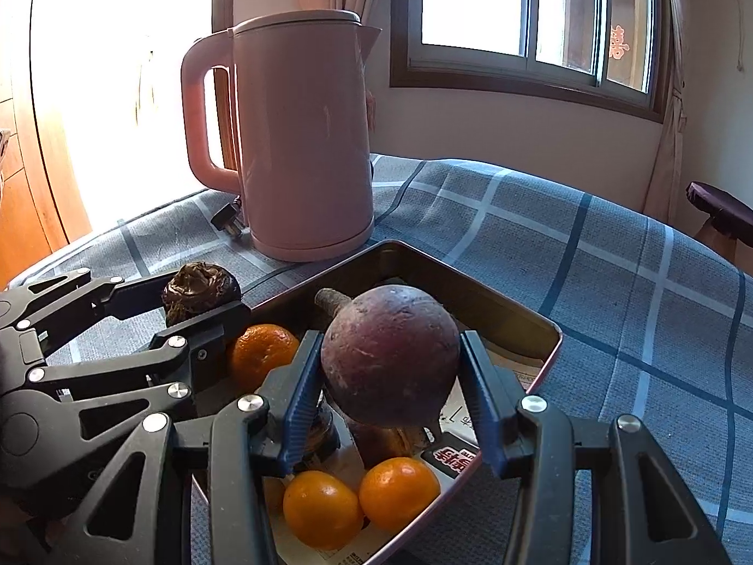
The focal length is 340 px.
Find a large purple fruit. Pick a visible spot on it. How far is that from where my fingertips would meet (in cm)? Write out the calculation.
Where the fingertips would meet: at (391, 344), depth ≈ 12.9 cm
Large purple fruit: at (389, 350), depth ≈ 9.1 cm
Ahead = object depth - fingertip depth = 9.1 - 12.9 = -3.8 cm
Right of the fingertips ≈ -0.1 cm
Down from the fingertips ≈ -0.9 cm
Distance = sqrt(ahead^2 + right^2 + down^2) = sqrt((-3.8)^2 + (-0.1)^2 + (-0.9)^2) = 3.9 cm
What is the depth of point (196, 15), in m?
0.704
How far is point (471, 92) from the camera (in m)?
1.084
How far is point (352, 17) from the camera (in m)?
0.239
